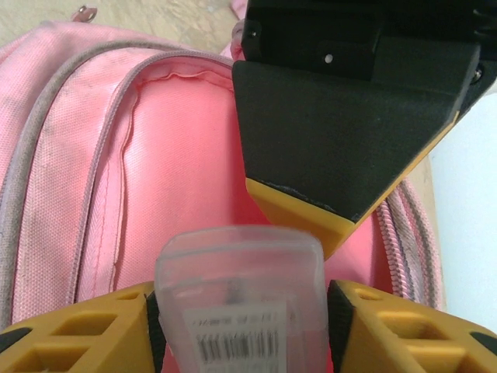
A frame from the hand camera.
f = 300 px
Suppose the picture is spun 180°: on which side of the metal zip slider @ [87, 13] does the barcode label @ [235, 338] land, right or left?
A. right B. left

B. left

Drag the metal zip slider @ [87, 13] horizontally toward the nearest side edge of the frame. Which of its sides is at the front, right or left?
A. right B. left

B. left

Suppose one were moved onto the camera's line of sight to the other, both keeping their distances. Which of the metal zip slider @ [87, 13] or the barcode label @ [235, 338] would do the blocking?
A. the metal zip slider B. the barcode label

B. the barcode label

